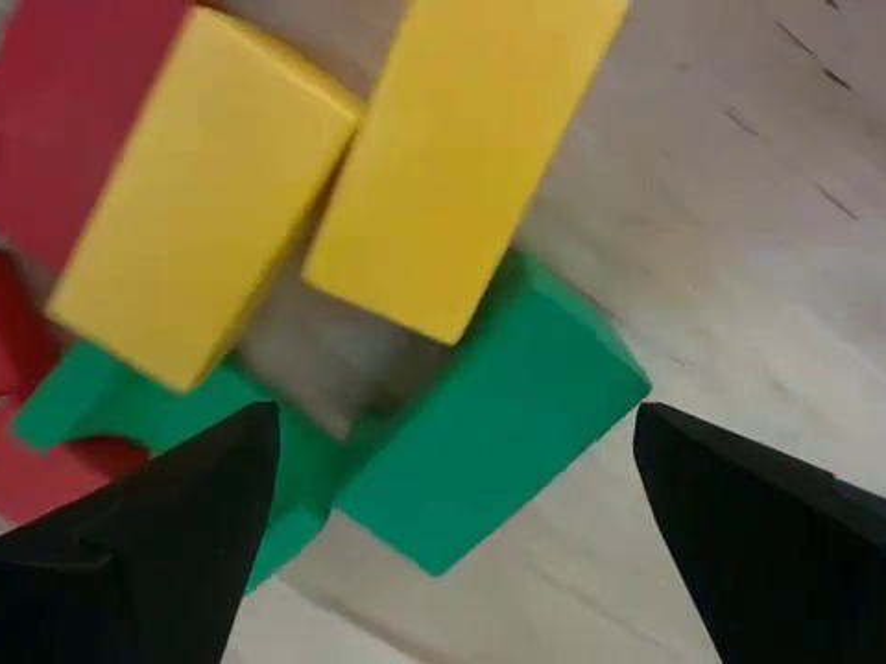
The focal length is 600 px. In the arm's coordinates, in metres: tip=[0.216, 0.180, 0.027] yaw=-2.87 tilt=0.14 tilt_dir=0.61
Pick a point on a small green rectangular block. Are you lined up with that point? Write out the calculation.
Small green rectangular block: pixel (495, 434)
Where the gripper would land: (473, 413)
Error right in the picture ≈ 0.004 m
Error up in the picture ≈ -0.004 m
Picture right, in the arm's axes = (cos(yaw), sin(yaw)) = (cos(-2.87), sin(-2.87)) = (-0.963, -0.268)
Picture up, in the arm's axes = (-sin(yaw), cos(yaw)) = (0.268, -0.963)
Move = error right * picture right + error up * picture up = 0.004 * (-0.963, -0.268) + (-0.004) * (0.268, -0.963) = (-0.005, 0.003) m
Target = tip + move = (0.216, 0.180) + (-0.005, 0.003) = (0.211, 0.183) m
Length of the move = sqrt((-0.005)^2 + 0.003^2) = 0.006 m
Lined up (within 0.02 m)? 0.006 < 0.02, so yes
